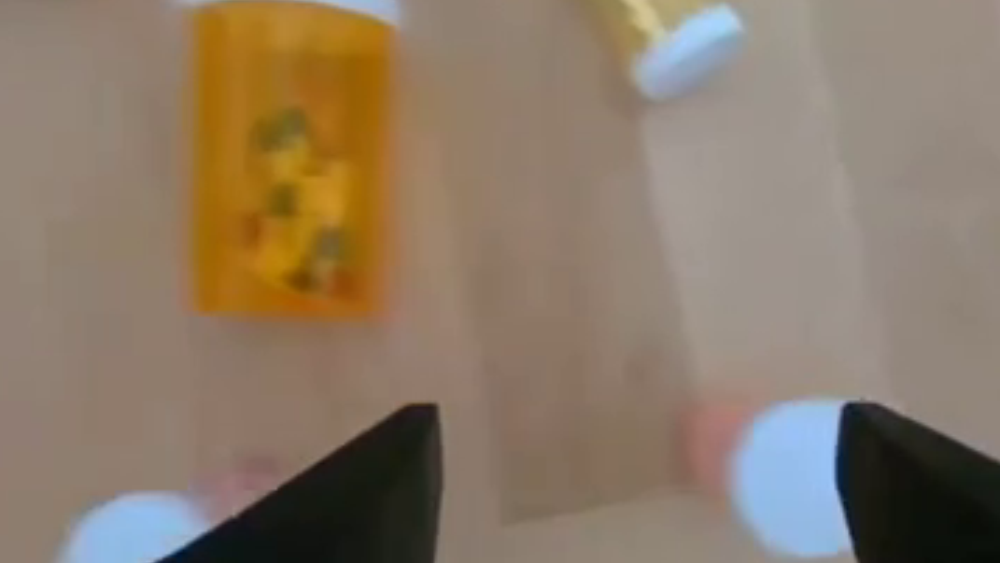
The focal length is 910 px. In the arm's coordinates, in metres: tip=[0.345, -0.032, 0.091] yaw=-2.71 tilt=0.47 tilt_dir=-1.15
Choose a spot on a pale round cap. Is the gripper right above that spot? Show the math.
Pale round cap: at (785, 457)
Where the gripper would land: (594, 411)
Error right in the image ≈ 0.028 m
Error up in the image ≈ -0.005 m
Image right, in the arm's axes = (cos(yaw), sin(yaw)) = (cos(-2.71), sin(-2.71)) = (-0.908, -0.418)
Image up, in the arm's axes = (-sin(yaw), cos(yaw)) = (0.418, -0.908)
Move = error right · image right + error up · image up = 0.028 · (-0.908, -0.418) + (-0.005) · (0.418, -0.908) = (-0.028, -0.007) m
New position = tip + move = (0.345, -0.032) + (-0.028, -0.007) = (0.317, -0.039) m
Length of the move = √((-0.028)² + (-0.007)²) = 0.029 m
Lined up (within 0.02 m)? 0.029 ≥ 0.02, so no
